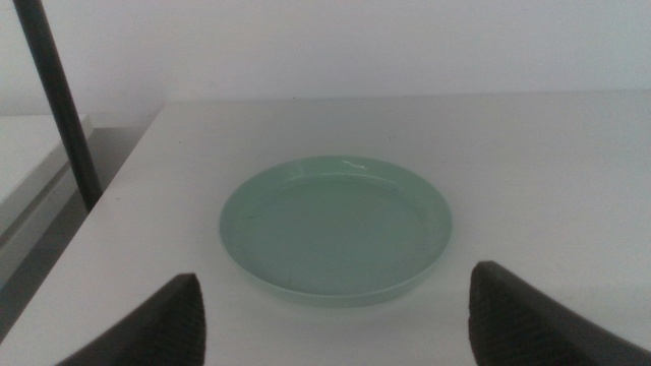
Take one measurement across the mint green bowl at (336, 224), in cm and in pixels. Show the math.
Real size: about 18.3 cm
Opposite edges: (220, 231), (450, 231)
Size in pixels = 450 - 220 = 230 px
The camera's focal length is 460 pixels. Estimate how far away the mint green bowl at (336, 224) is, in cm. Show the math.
Distance from the camera = focal length * real size / size in pixels = 460 * 18.3 / 230 = 36.6 cm
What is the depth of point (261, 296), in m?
0.321
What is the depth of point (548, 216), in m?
0.394
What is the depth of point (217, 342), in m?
0.287
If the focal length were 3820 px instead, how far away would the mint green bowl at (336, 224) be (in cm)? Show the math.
Distance from the camera = focal length * real size / size in pixels = 3820 * 18.3 / 230 = 303.9 cm
